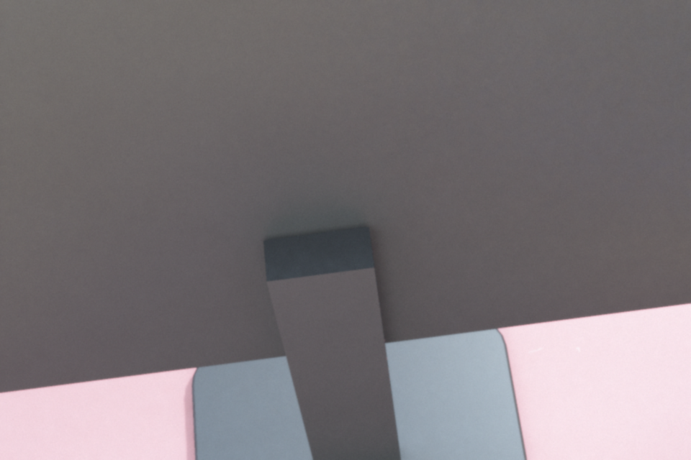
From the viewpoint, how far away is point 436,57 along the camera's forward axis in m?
0.66

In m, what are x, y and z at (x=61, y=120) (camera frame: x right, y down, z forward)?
(-0.128, -0.049, 0.672)

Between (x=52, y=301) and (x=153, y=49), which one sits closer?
(x=153, y=49)

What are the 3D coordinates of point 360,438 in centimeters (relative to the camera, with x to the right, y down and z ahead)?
(0.9, 12.9, 92.2)

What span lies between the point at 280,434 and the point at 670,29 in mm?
454

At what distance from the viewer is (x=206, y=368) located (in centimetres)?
103.8

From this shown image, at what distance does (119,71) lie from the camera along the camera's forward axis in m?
0.65

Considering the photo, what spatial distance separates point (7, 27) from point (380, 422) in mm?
386

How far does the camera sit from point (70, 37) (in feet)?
2.06

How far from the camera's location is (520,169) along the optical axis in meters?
0.74

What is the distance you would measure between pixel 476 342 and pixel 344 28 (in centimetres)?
43.5

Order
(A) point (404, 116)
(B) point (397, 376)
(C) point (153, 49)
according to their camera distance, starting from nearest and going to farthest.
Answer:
(C) point (153, 49)
(A) point (404, 116)
(B) point (397, 376)

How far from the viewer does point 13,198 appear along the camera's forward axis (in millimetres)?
719

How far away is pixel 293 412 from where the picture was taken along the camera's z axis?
3.328 ft

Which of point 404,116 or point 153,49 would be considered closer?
point 153,49

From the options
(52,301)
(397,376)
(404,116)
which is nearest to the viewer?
(404,116)

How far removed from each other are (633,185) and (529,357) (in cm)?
29.2

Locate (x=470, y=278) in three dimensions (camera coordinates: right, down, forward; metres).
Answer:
(0.069, 0.027, 0.825)

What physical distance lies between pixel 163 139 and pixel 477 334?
40.2 cm

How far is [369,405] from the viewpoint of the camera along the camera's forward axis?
885 millimetres

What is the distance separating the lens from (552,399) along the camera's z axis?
1.01 m

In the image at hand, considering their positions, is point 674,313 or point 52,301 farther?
point 674,313

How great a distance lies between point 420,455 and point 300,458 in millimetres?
80
